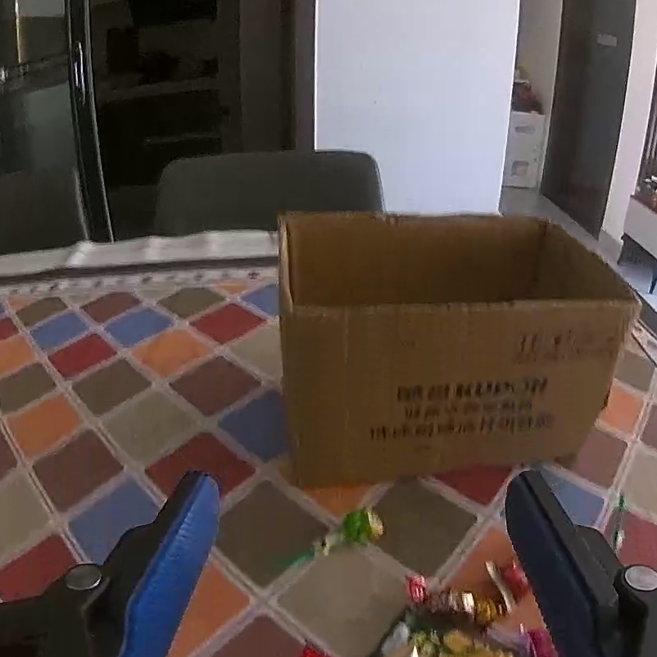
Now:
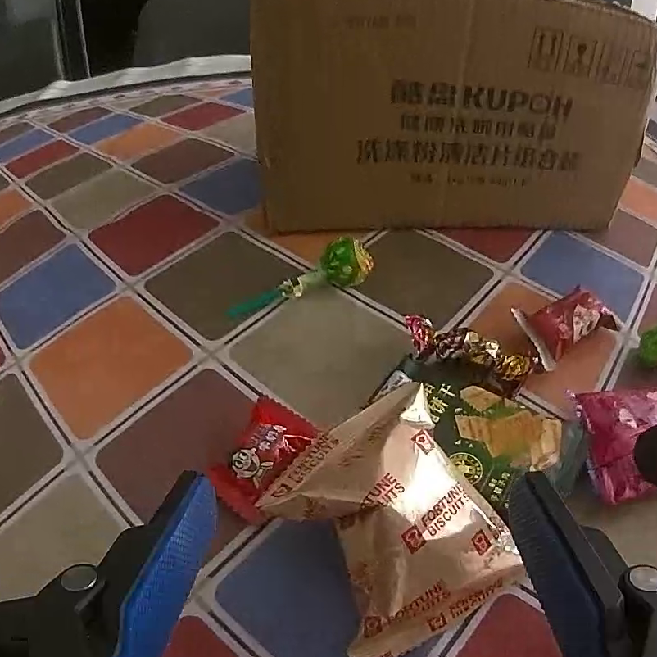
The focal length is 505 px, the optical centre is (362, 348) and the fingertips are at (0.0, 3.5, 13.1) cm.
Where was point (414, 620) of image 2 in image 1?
out of view
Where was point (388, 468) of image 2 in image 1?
out of view
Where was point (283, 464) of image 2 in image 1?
out of view
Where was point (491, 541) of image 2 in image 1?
out of view
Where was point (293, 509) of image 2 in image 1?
out of view
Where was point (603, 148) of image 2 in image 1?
[574, 407]
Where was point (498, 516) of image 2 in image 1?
out of view
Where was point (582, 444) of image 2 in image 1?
out of view
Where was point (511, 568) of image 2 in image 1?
out of view
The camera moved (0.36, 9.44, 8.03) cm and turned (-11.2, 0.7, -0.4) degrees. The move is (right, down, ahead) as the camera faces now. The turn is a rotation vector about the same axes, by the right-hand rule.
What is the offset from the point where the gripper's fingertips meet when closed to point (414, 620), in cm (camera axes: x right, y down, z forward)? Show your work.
In image 1: out of view, so can't triangulate
Estimated depth ≈ 13.1 cm
Right of the camera ≈ 1.5 cm
Down from the camera ≈ 7.9 cm
Offset = (right, down, depth) - fingertips = (1.5, 7.9, 13.1) - (0.0, 3.5, 13.1) = (1.5, 4.4, 0.0) cm
Between the fingers? no
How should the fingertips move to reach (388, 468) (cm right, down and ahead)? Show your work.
In image 1: out of view, so can't triangulate
Estimated depth ≈ 13.8 cm
Right of the camera = (x - centre x) * depth / focal length = (388 - 362) * 13.8 / 505 = 0.7 cm
Down from the camera = (y - centre y) * depth / focal length = (468 - 348) * 13.8 / 505 = 3.3 cm
Offset = (right, down, depth) - fingertips = (0.7, 3.3, 13.8) - (0.0, 3.5, 13.1) = (0.7, -0.2, 0.7) cm
Between the fingers? maybe
